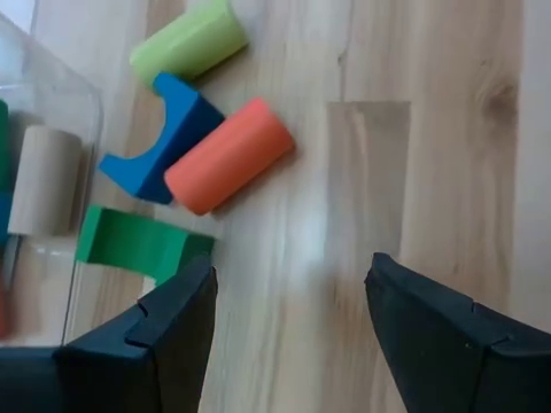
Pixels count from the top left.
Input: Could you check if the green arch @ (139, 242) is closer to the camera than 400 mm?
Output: Yep.
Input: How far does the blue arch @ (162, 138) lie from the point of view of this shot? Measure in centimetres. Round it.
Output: That's 18 cm.
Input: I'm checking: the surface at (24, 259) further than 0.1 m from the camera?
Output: Yep.
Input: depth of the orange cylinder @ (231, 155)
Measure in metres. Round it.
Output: Around 0.17 m.
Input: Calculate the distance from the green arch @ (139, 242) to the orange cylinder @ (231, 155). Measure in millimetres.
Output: Estimated: 67 mm.
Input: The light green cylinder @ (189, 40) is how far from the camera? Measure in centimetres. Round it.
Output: The light green cylinder @ (189, 40) sits about 19 cm away.
